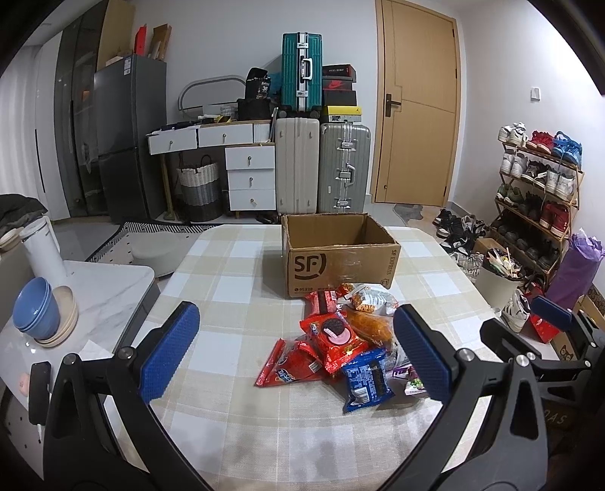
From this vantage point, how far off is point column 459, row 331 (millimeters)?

About 323 millimeters.

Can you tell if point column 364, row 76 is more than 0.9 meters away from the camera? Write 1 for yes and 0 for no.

1

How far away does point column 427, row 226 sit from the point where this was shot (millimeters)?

About 2106 millimeters.

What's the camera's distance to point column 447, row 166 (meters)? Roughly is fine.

That's 2.44 meters.

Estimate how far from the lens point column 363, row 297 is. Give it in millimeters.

It's roughly 354 millimeters from the lens.

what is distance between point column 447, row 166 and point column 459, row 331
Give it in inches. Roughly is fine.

About 115 inches apart.

